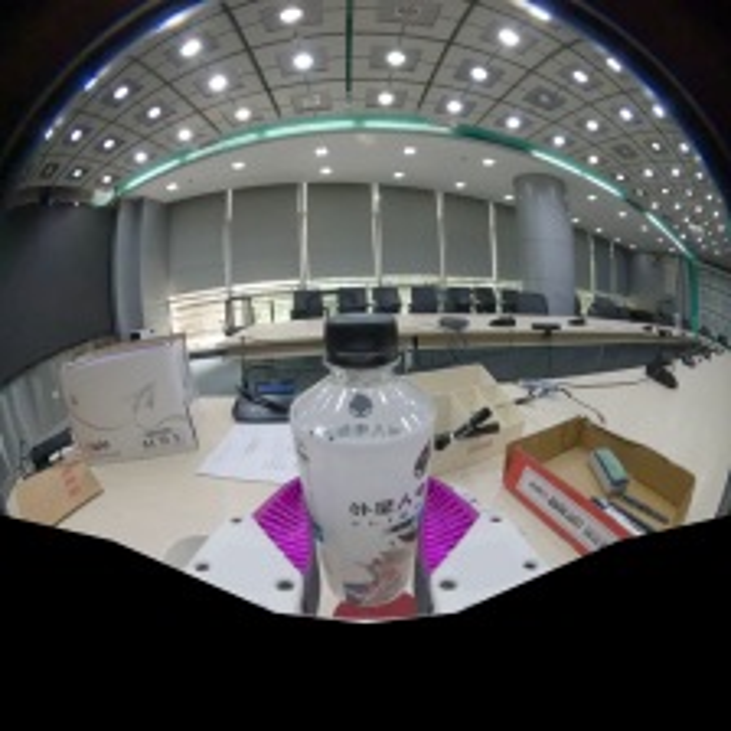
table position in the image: x=181, y=497
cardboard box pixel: x=132, y=399
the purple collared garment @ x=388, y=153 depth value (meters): not in frame
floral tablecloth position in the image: no floral tablecloth visible
